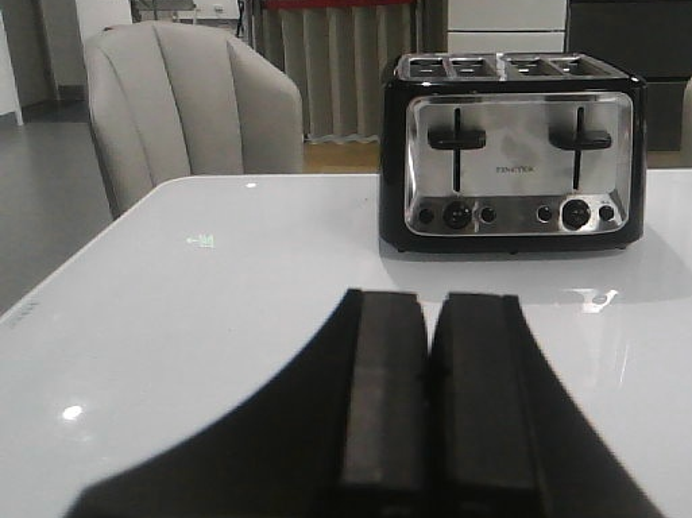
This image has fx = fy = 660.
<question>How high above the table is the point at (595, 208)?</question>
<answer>It's 2 inches up.</answer>
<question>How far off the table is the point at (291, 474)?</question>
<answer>Its height is 9 inches.</answer>
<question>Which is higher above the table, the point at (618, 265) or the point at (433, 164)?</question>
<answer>It's the point at (433, 164).</answer>
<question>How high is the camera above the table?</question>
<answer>The camera is at 10 inches.</answer>
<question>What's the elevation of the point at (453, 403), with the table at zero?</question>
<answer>It's 8 inches up.</answer>
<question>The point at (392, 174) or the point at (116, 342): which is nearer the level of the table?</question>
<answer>The point at (116, 342) is lower.</answer>
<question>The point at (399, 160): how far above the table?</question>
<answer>It's 4 inches up.</answer>
